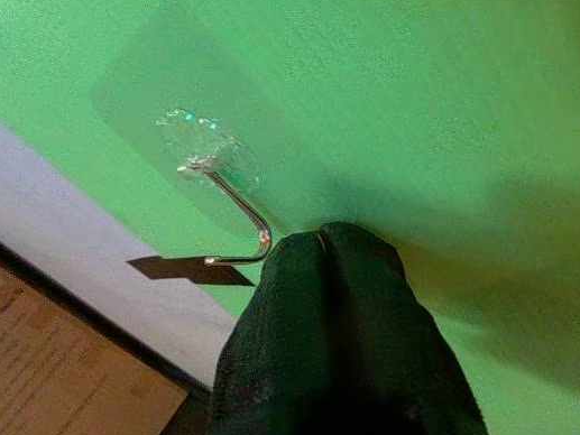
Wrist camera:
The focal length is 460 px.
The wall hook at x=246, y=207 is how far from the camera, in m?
Approximately 0.109 meters.
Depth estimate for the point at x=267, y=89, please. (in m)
Approximately 0.076 meters.
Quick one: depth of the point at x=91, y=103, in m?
Approximately 0.112 meters.
